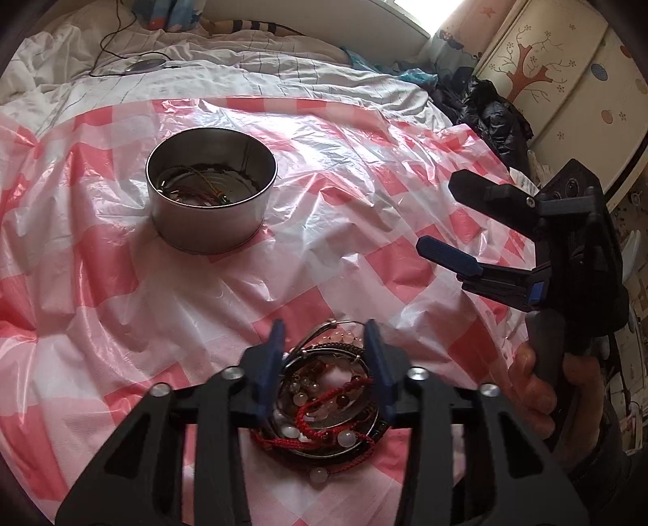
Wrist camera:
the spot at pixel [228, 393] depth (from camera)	6.7 cm
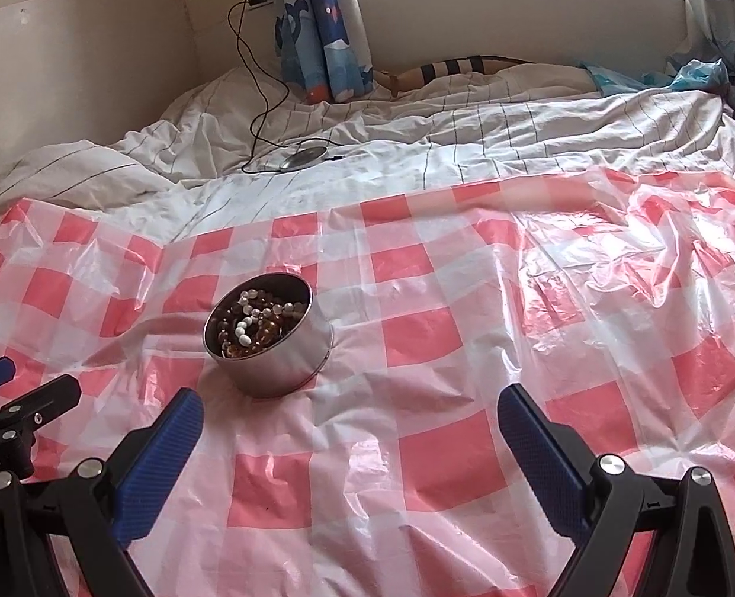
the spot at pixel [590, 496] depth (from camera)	6.0 cm
